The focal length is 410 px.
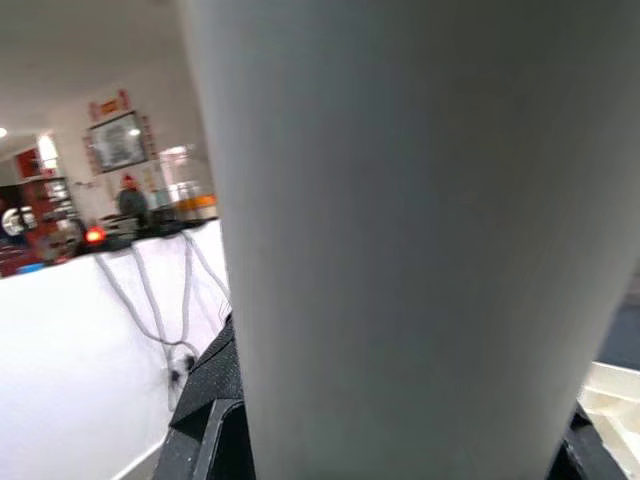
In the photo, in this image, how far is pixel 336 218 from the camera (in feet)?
0.145

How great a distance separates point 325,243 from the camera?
4.5 cm

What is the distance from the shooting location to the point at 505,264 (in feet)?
0.142

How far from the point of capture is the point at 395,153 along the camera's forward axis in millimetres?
41

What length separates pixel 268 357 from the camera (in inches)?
2.17

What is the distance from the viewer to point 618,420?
37.3cm

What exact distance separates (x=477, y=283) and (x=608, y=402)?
466 millimetres

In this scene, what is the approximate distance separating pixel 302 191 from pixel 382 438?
3.5cm

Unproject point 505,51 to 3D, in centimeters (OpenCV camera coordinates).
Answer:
(1.8, -1.7, 3.7)

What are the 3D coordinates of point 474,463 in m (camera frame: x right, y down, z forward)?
(0.022, 0.031, 0.055)

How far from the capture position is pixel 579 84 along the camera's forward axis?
0.128ft

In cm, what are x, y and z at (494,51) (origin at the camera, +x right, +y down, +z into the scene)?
(1.7, -1.7, 3.7)

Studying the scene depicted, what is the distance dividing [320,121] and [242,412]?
1.98 inches

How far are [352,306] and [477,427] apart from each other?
2.5 cm

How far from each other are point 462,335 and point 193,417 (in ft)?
0.155

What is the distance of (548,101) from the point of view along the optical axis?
39 mm

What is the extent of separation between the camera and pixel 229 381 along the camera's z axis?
0.071 meters

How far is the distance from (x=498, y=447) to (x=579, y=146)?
1.60 inches
